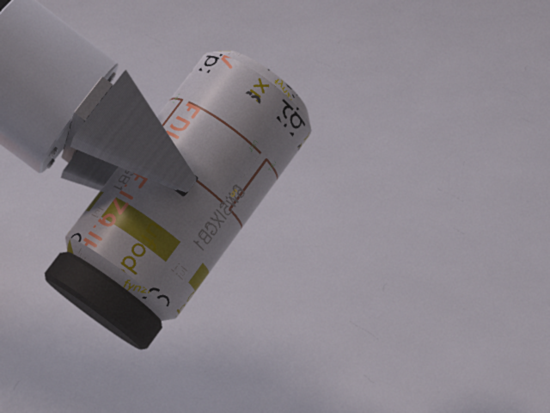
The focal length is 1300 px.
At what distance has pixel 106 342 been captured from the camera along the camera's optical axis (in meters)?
0.799

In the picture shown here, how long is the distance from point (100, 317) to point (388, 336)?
0.281 meters

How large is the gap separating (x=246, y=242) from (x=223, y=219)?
327mm

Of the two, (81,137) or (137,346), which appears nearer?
(81,137)

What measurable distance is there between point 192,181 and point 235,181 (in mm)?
24

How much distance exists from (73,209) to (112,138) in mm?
424

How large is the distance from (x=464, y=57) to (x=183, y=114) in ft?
1.941

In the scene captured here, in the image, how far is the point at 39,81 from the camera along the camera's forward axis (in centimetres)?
53.5

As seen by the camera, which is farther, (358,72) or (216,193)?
(358,72)

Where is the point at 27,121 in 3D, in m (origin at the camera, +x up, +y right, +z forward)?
(0.035, -0.102, 0.537)

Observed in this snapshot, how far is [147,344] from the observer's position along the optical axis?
1.837 feet

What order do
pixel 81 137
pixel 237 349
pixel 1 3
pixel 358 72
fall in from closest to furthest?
pixel 81 137
pixel 1 3
pixel 237 349
pixel 358 72

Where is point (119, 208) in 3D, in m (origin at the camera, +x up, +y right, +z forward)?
(-0.001, -0.066, 0.550)

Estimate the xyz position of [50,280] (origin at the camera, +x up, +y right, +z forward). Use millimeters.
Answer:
(-31, -96, 554)

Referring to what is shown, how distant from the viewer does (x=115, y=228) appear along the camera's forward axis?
546 mm

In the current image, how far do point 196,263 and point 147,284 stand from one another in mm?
25

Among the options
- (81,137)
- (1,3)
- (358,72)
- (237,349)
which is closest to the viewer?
(81,137)

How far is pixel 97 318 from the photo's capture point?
570mm

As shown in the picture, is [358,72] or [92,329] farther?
[358,72]

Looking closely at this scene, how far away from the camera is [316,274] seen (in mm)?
849

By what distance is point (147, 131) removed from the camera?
52.6cm

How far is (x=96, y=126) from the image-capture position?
0.514 metres

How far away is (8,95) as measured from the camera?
53.4 cm
